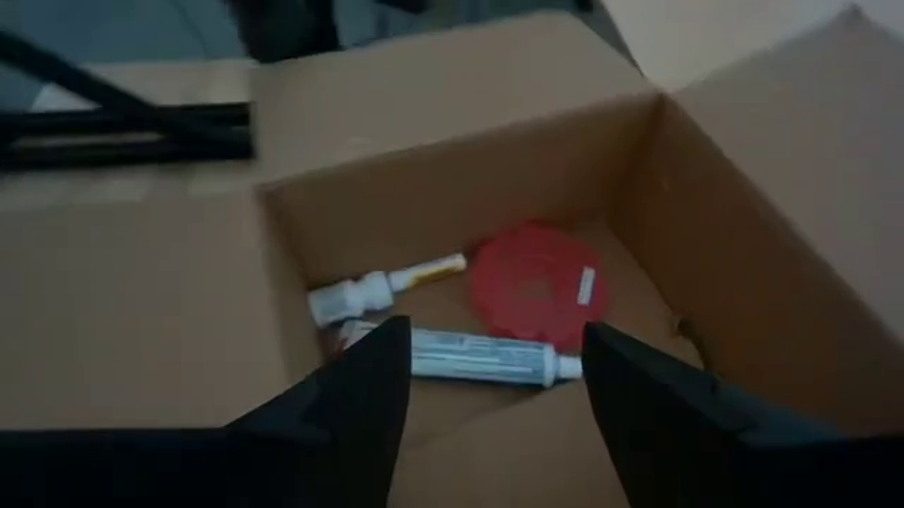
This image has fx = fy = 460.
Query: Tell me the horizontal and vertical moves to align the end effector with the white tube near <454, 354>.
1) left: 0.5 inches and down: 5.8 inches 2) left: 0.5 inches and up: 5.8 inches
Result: 1)
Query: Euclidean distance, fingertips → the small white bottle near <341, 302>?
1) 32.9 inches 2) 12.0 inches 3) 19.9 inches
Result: 2)
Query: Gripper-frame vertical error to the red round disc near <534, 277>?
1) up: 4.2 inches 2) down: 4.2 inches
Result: 2)
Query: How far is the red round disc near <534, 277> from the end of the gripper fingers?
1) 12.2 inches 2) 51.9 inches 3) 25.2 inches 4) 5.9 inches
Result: 1)
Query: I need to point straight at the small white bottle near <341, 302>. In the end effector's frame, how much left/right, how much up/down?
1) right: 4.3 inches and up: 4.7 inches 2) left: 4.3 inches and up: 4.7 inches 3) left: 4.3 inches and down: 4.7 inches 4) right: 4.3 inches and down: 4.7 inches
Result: 3)
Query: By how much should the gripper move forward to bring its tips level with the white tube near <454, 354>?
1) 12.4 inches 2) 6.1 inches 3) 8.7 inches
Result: 3)
